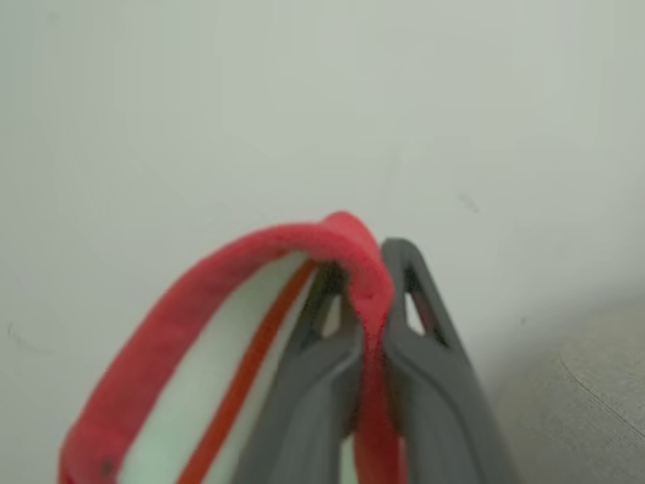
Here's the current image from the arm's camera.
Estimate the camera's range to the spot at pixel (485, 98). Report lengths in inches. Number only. 22.2
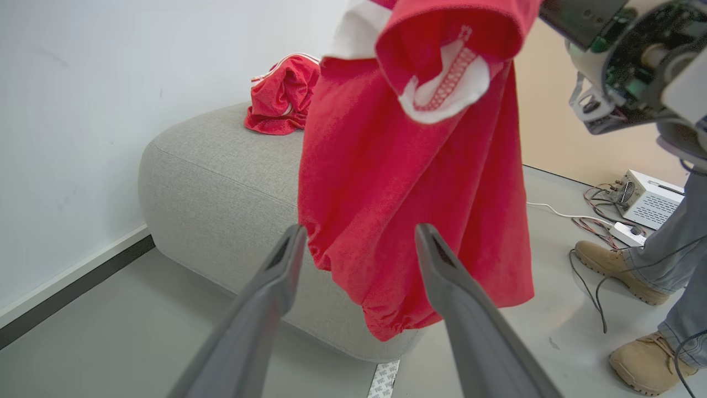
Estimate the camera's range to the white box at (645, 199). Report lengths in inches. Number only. 43.5
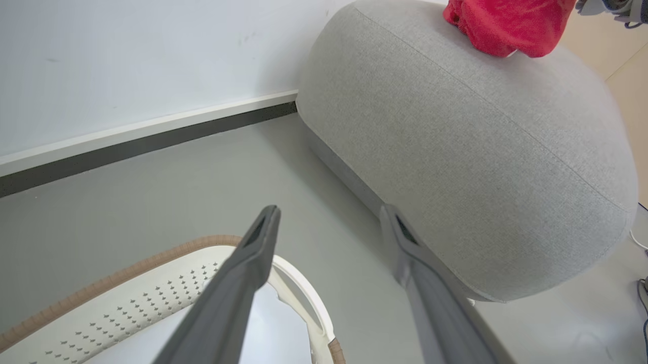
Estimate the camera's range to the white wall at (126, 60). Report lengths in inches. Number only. 14.0
